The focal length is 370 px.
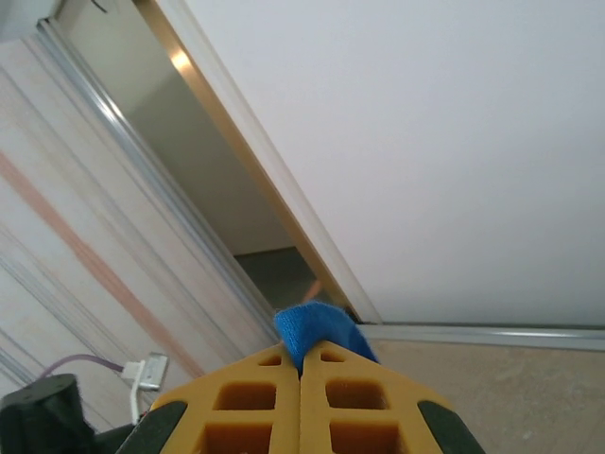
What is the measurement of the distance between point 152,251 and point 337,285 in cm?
46.7

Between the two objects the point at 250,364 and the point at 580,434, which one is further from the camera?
the point at 580,434

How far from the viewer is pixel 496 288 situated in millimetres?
725

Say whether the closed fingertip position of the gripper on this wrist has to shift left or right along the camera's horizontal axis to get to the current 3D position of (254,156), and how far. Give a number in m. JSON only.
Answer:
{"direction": "left", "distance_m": 0.101}

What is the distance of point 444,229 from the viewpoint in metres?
0.701

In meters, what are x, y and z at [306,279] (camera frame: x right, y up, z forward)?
(0.048, -0.411, 2.799)

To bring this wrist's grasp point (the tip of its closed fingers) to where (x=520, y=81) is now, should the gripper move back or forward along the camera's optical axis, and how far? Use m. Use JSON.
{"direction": "forward", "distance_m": 0.401}

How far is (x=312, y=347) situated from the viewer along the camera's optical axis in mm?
85

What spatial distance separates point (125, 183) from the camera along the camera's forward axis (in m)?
0.853

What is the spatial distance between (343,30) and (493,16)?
209 mm

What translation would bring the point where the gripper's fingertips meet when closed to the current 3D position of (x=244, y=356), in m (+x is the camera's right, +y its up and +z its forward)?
(-0.155, -0.329, 0.932)

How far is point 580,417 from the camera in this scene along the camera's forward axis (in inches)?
20.55

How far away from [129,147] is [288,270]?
2.291m

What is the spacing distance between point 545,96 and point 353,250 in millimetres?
487

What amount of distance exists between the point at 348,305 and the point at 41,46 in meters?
0.918

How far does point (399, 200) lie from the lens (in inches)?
28.06

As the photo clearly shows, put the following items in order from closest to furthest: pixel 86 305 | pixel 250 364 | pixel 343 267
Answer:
pixel 250 364, pixel 86 305, pixel 343 267

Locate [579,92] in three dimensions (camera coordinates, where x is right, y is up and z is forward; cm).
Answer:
(35.6, 16.9, 47.1)

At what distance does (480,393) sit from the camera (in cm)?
62.3

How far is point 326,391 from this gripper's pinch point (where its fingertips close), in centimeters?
2.4

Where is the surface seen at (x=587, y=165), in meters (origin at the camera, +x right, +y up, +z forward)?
(0.403, 0.082, 0.518)

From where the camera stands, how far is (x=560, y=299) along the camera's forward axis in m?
0.668

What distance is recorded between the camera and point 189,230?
952 mm

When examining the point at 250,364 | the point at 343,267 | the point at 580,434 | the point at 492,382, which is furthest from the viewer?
the point at 343,267

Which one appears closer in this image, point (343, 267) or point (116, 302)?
point (116, 302)

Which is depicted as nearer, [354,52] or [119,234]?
[354,52]

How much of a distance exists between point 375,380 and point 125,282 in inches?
34.08
